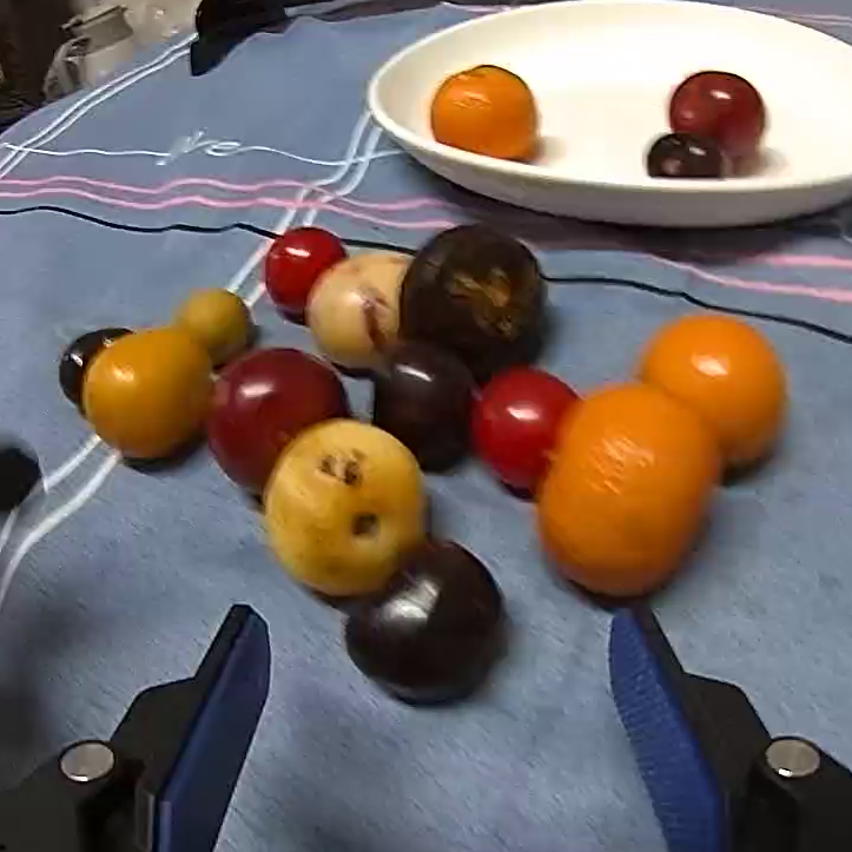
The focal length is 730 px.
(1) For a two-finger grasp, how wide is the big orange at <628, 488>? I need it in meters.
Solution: Best guess: 0.034 m.
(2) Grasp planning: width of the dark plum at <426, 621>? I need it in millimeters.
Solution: Around 32 mm across.
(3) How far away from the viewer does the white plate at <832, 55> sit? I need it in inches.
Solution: 12.0 in or so.
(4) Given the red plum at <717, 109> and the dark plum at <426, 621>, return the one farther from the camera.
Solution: The red plum is further away.
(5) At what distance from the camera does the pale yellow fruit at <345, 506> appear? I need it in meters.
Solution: About 0.151 m from the camera.
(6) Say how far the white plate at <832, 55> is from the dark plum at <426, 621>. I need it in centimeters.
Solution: 35.6 cm or so.
